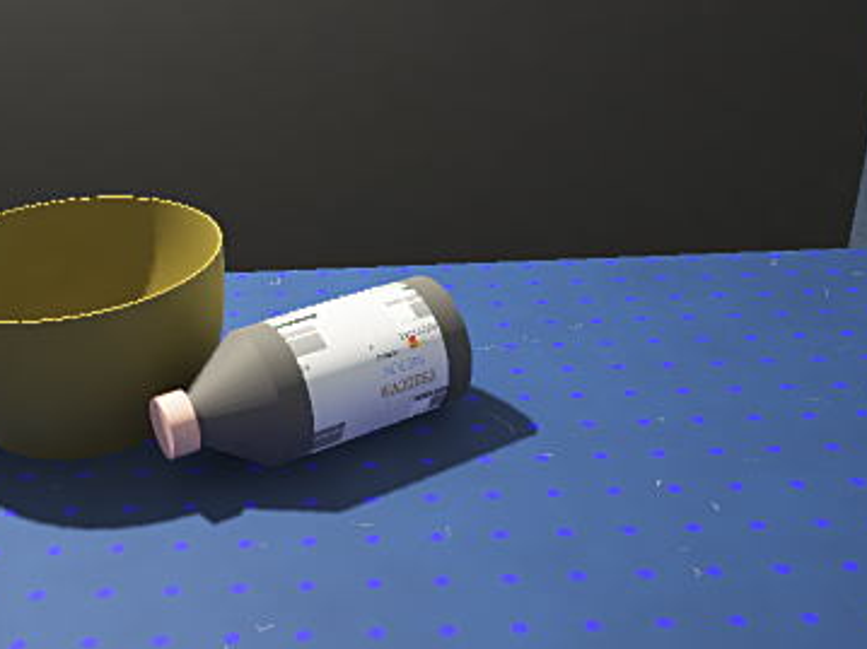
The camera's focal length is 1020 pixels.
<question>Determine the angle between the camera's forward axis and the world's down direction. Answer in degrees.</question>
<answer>62</answer>
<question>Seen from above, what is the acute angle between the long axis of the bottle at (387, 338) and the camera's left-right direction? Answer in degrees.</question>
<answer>35</answer>
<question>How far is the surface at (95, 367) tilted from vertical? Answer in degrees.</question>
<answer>5</answer>
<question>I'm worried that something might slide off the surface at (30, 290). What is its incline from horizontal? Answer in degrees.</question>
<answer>77</answer>
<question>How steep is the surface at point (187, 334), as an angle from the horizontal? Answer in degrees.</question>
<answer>85</answer>
